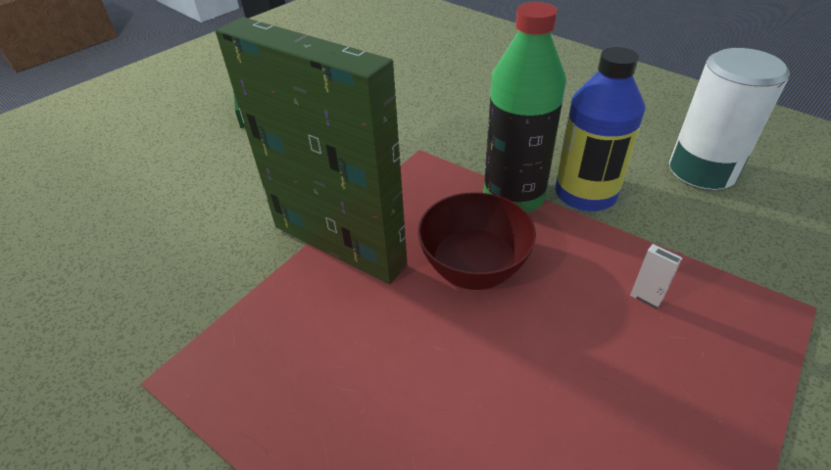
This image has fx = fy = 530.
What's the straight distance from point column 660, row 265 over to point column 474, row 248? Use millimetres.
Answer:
154 millimetres.
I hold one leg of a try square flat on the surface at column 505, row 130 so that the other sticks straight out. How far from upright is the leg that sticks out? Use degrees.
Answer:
90°.
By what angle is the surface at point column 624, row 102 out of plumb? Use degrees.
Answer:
33°.
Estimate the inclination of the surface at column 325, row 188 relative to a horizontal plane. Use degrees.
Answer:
90°.
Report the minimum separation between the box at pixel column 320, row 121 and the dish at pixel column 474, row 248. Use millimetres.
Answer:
11 millimetres.
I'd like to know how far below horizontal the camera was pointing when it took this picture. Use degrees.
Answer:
45°.
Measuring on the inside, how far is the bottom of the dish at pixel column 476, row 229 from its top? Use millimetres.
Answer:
34 millimetres.
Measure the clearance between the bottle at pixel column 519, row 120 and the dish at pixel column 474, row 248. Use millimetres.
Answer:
21 millimetres.
